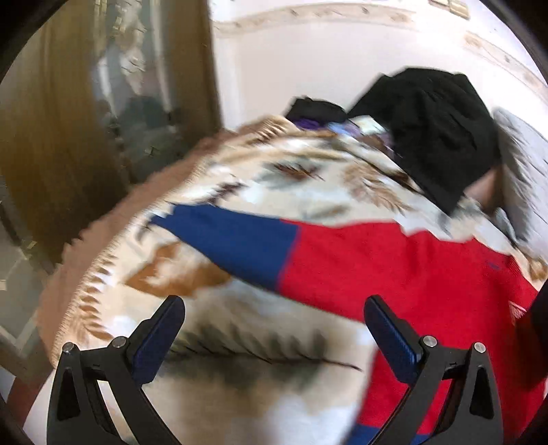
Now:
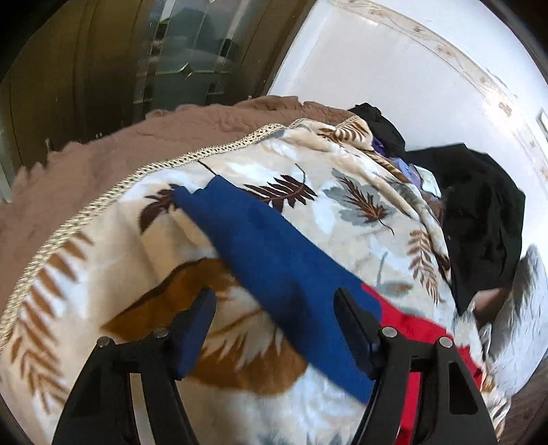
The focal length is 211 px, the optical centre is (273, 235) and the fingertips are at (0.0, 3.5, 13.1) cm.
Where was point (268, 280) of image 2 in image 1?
[206, 243]
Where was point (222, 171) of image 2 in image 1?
[179, 200]
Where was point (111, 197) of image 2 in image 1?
[121, 235]
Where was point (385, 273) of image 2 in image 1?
[314, 207]
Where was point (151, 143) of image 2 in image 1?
[136, 202]
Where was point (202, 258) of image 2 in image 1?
[170, 242]
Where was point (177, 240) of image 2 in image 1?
[157, 239]
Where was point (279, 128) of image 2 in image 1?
[211, 158]
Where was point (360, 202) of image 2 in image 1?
[288, 172]
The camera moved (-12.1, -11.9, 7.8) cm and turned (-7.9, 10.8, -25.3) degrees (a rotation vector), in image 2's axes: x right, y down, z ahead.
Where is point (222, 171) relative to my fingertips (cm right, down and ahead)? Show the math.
Same point in image 1: (179, 200)
Lens distortion: too large to triangulate
Depth by eye ≈ 23.2 cm
Right of the camera ≈ -5.9 cm
Down from the camera ≈ -7.5 cm
Offset = (right, down, depth) − fingertips = (-5.9, -7.5, 23.2) − (0.0, 3.5, 13.1) = (-5.9, -11.0, 10.1) cm
Between the fingers? no
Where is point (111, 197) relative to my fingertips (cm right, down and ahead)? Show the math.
Same point in image 1: (121, 235)
Lens distortion: too large to triangulate
Depth by eye ≈ 14.6 cm
Right of the camera ≈ -14.6 cm
Down from the camera ≈ -3.5 cm
Offset = (right, down, depth) − fingertips = (-14.6, -3.5, 14.6) − (0.0, 3.5, 13.1) = (-14.6, -7.0, 1.5) cm
Between the fingers? no
